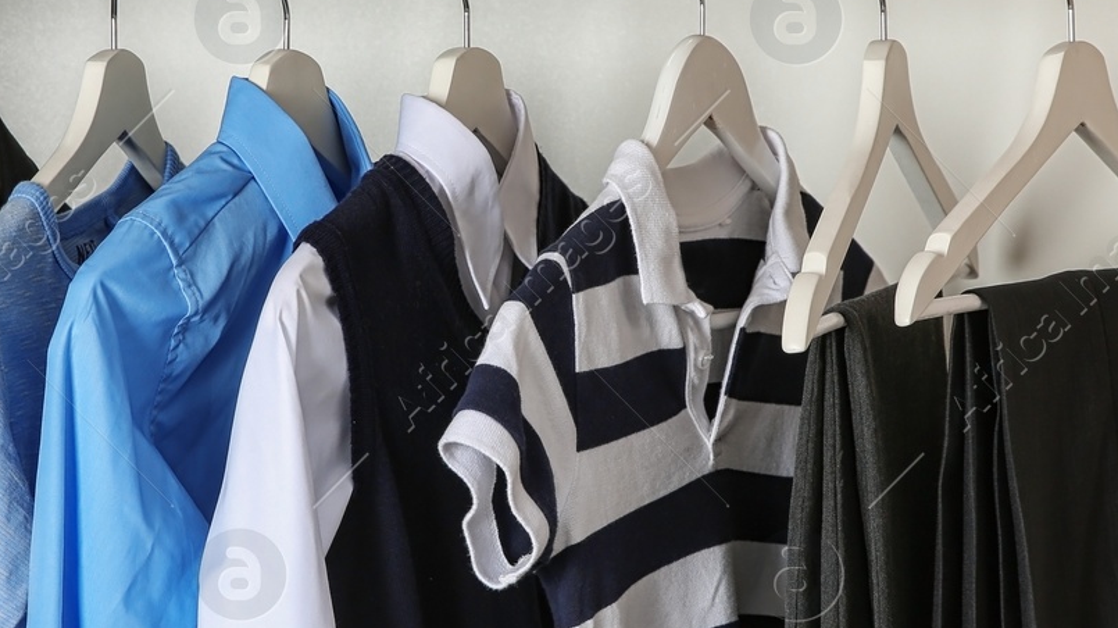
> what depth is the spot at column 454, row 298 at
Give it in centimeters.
Looks like 115.4cm.
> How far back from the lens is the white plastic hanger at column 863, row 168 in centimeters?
117.1cm.
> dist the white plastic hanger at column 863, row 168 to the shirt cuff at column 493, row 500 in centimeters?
I'd say 27.4cm.
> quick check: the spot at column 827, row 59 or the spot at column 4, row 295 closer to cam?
The spot at column 4, row 295 is closer to the camera.
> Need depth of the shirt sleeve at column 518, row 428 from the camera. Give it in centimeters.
Maybe 106.7cm.
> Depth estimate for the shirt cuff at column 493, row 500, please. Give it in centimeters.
It's about 109.3cm away.
